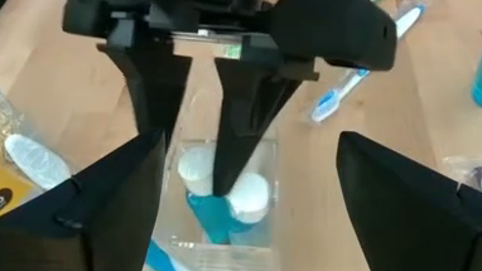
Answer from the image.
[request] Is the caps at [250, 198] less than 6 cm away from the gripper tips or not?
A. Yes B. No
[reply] B.
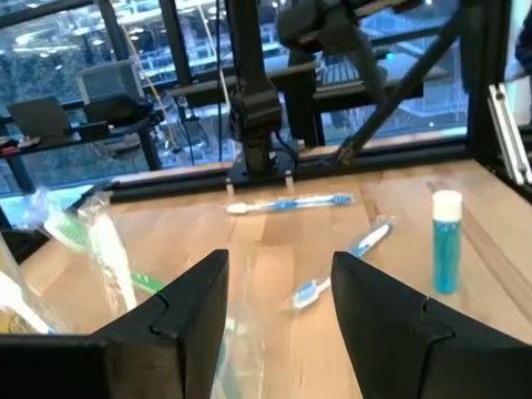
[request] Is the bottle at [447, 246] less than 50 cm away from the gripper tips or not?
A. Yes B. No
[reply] A.
